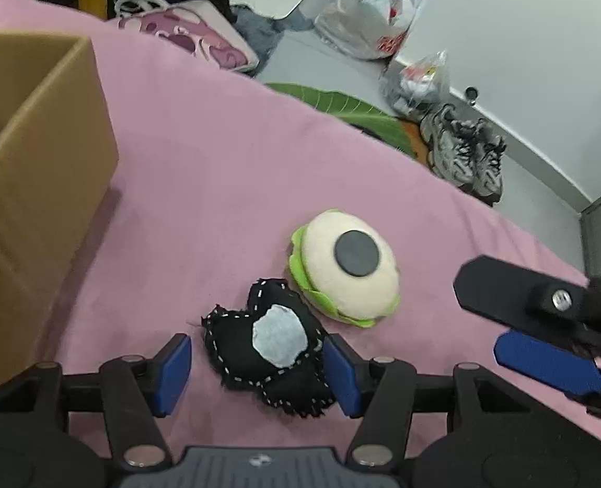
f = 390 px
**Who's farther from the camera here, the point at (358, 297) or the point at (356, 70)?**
point at (356, 70)

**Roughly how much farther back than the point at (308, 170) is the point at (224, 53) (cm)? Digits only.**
58.6

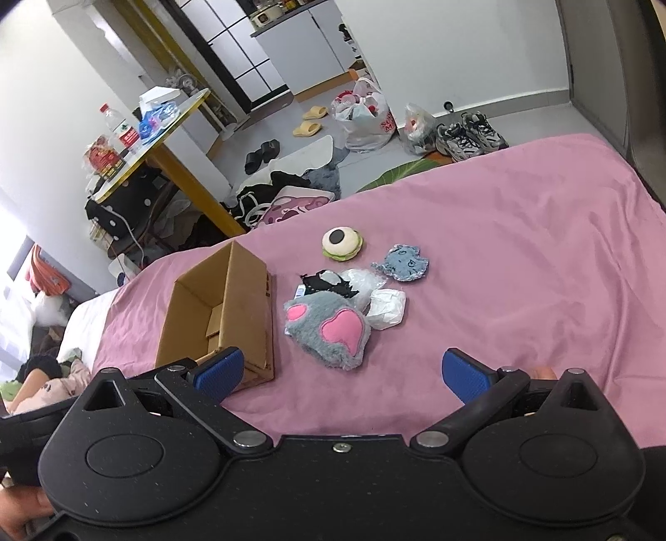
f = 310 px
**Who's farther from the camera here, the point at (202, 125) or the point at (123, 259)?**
point at (202, 125)

